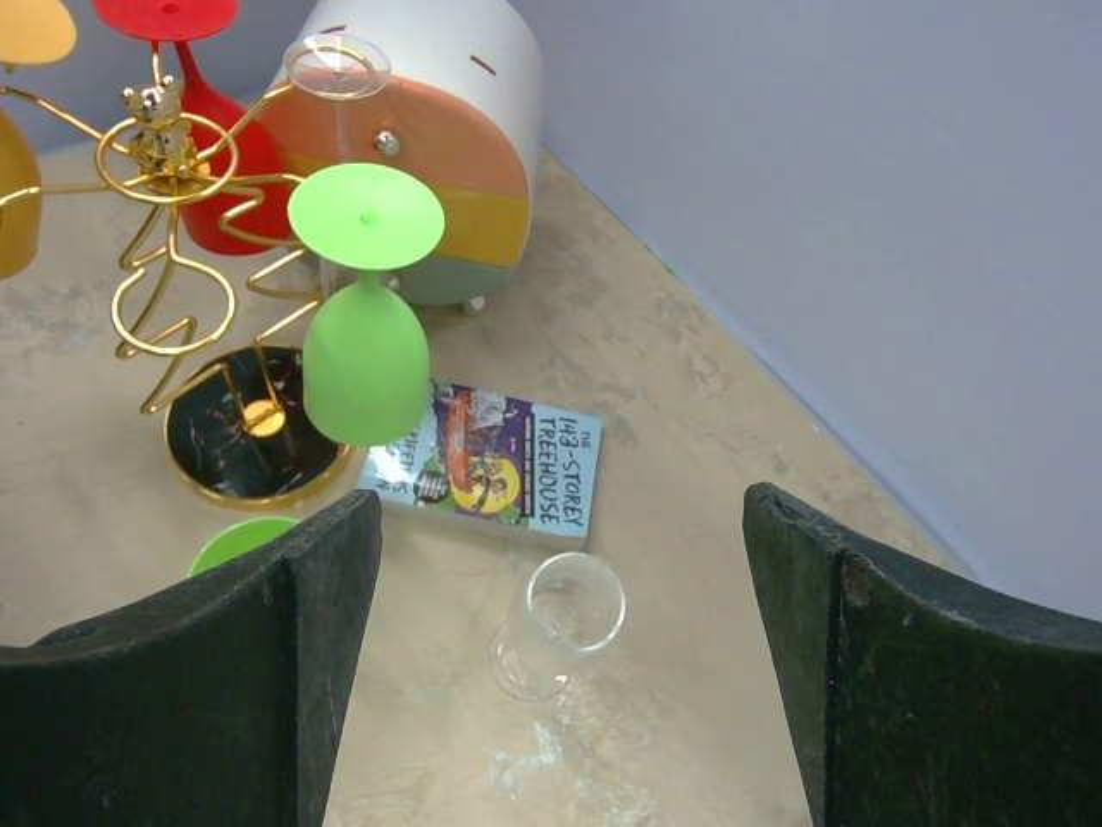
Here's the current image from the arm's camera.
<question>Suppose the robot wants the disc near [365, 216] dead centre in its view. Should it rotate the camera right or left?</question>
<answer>Left.</answer>
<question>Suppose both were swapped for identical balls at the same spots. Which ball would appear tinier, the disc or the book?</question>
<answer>The book.</answer>
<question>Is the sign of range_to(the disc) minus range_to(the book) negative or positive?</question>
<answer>Negative.</answer>
